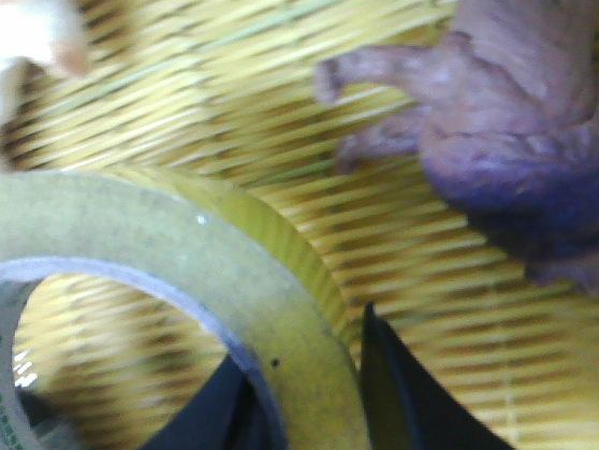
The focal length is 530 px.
Tell me the distance between the surface at [418, 126] and the tape located at [171, 256]. Give it in inches. ~2.8 inches
How far does the surface at [62, 200] lie from the point of view of this shot? Give it in inches. ~3.4 inches
How far back from the lens is the purple block located at [524, 149]? Give it in inches. ~4.1 inches
